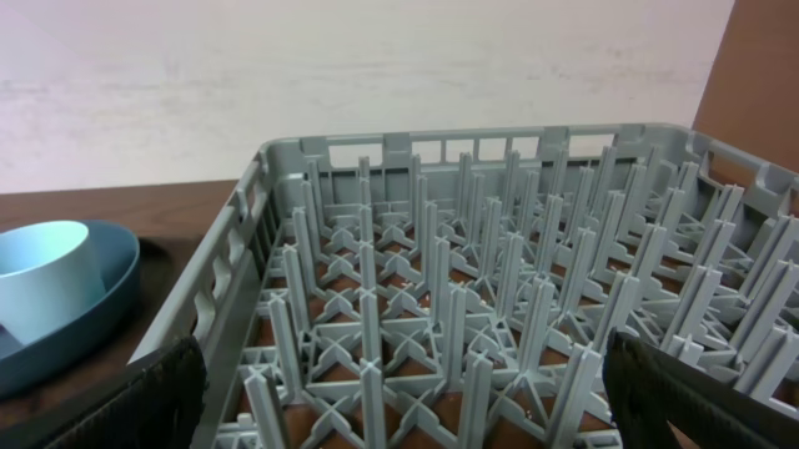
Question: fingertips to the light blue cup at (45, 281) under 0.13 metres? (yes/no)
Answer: no

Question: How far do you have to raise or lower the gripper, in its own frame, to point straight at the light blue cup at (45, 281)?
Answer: down: 0.078 metres

